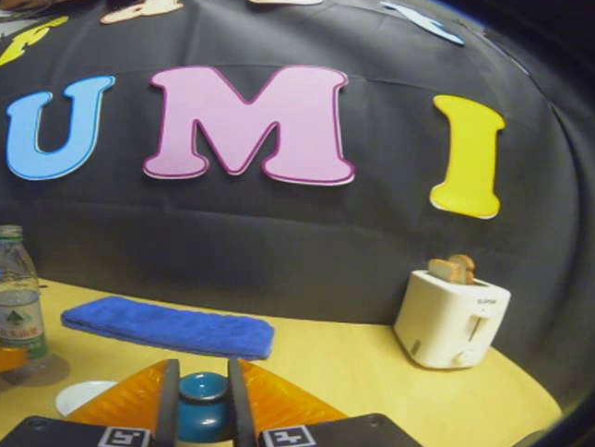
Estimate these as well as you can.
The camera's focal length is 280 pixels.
- Camera distance of the teacup lid located at [201, 405]?
Options: 9.0 cm | 4.9 cm | 16.4 cm
- 9.0 cm
- So how far away from us is point [206, 171] in this picture?
Options: 79.4 cm | 27.5 cm | 135.0 cm | 46.7 cm
- 46.7 cm
- the depth at point [112, 308]?
Options: 20.5 cm | 10.8 cm | 39.0 cm | 73.9 cm
- 39.0 cm
- In this picture, how far from the camera is point [255, 265]?
Options: 50.0 cm | 77.3 cm
- 50.0 cm
